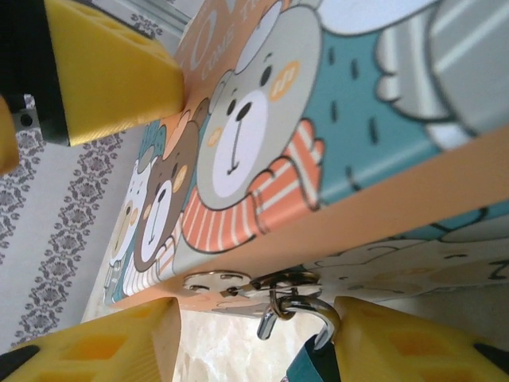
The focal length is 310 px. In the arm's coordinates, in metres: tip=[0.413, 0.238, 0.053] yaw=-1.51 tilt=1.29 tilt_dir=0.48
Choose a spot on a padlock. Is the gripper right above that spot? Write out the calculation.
Padlock: at (315, 364)
Spot straight below the gripper: (256, 312)
Gap right in the picture ≈ 0.003 m
Gap up in the picture ≈ -0.013 m
Picture right, in the arm's axes = (cos(yaw), sin(yaw)) = (cos(-1.51), sin(-1.51)) = (0.061, -0.998)
Picture up, in the arm's axes = (-sin(yaw), cos(yaw)) = (0.998, 0.061)
Move = gap right * picture right + gap up * picture up = 0.003 * (0.061, -0.998) + (-0.013) * (0.998, 0.061) = (-0.013, -0.004) m
Target = tip + move = (0.413, 0.238) + (-0.013, -0.004) = (0.400, 0.234) m
Distance to move = sqrt((-0.013)^2 + (-0.004)^2) = 0.014 m
Lined up (within 0.02 m)? 0.014 < 0.02, so yes
